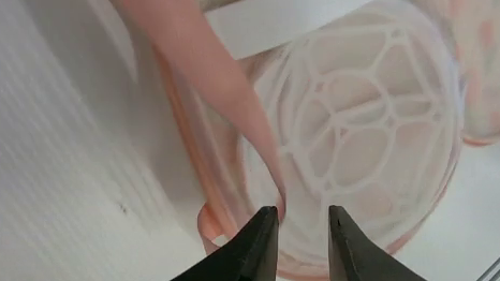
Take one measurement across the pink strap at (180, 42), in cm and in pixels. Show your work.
Real size ≈ 2.4 cm
Endpoints: (163, 57), (207, 21)
Size in pixels = √((207 - 163)² + (57 - 21)²) = 57 px
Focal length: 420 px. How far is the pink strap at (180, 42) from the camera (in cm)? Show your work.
Distance = focal length × real size / size in pixels = 420 × 2.4 / 57 = 17.7 cm
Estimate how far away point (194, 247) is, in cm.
22.7
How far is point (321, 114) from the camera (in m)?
0.24
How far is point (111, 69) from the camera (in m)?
0.18
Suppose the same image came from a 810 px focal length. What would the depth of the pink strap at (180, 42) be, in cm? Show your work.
Distance = focal length × real size / size in pixels = 810 × 2.4 / 57 = 34.1 cm
